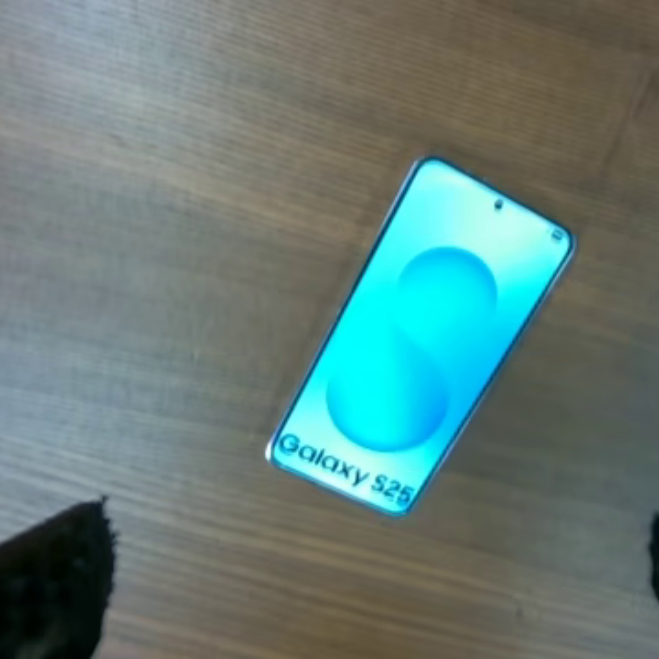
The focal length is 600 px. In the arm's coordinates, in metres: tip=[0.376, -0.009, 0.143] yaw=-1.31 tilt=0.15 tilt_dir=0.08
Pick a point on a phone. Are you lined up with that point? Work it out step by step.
Phone: pixel (420, 335)
Where the gripper would land: (384, 302)
Gap right in the image ≈ 0.015 m
Gap up in the image ≈ -0.014 m
Image right, in the arm's axes = (cos(yaw), sin(yaw)) = (cos(-1.31), sin(-1.31)) = (0.258, -0.966)
Image up, in the arm's axes = (-sin(yaw), cos(yaw)) = (0.966, 0.258)
Move = gap right * image right + gap up * image up = 0.015 * (0.258, -0.966) + (-0.014) * (0.966, 0.258) = (-0.010, -0.018) m
Goal = tip + move = (0.376, -0.009) + (-0.010, -0.018) = (0.366, -0.027) m
Distance to move = sqrt((-0.010)^2 + (-0.018)^2) = 0.021 m
Lined up (within 0.02 m)? 0.021 >= 0.02, so no
